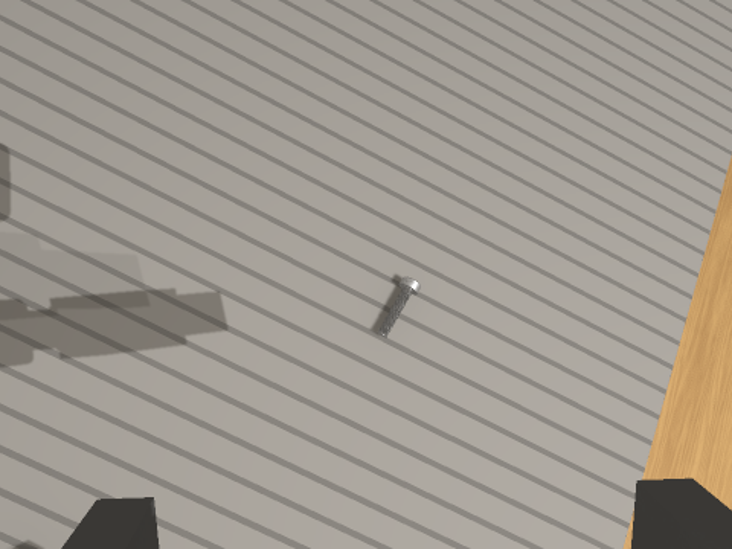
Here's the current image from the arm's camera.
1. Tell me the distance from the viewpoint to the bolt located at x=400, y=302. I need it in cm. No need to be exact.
28 cm
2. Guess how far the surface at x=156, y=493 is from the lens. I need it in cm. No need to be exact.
24 cm
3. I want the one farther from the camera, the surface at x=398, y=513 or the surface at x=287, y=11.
the surface at x=287, y=11
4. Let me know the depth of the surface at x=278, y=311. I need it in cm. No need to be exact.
27 cm
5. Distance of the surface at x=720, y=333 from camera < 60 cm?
no
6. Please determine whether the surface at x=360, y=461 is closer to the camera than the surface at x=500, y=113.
yes
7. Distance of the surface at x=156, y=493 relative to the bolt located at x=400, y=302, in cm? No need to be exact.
15 cm
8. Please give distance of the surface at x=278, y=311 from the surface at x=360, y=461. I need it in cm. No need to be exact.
9 cm
